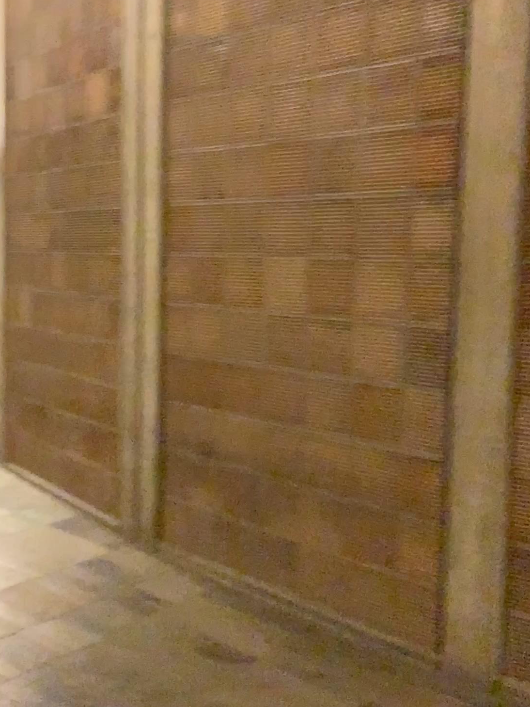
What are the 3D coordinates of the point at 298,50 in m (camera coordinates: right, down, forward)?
(0.14, -1.30, 3.27)

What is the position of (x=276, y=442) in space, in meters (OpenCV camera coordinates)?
(0.05, 0.40, 3.52)

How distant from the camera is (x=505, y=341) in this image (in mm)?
2737

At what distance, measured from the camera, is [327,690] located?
2.83 m

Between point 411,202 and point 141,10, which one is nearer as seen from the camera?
point 411,202

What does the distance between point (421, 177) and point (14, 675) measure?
2370mm

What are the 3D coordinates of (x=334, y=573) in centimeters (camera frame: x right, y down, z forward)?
(30, 94, 334)

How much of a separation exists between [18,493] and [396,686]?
2.96m

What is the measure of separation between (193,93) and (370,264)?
135 cm

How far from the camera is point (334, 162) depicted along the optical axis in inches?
125

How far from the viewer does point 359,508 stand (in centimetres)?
323

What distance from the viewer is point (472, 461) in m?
2.83

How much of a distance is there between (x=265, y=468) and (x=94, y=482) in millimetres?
1476

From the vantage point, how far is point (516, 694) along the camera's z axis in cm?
279

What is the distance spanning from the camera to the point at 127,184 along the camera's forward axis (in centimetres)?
408

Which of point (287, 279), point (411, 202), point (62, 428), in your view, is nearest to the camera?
point (411, 202)

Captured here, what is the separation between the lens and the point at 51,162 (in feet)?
16.3

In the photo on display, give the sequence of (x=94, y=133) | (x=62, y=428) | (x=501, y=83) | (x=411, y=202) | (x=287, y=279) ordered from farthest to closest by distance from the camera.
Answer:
(x=62, y=428), (x=94, y=133), (x=287, y=279), (x=411, y=202), (x=501, y=83)

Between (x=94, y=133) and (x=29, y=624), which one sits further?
(x=94, y=133)

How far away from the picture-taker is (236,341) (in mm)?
3632

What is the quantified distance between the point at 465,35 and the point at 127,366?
2397mm

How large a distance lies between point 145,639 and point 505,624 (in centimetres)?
140

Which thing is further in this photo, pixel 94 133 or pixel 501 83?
pixel 94 133
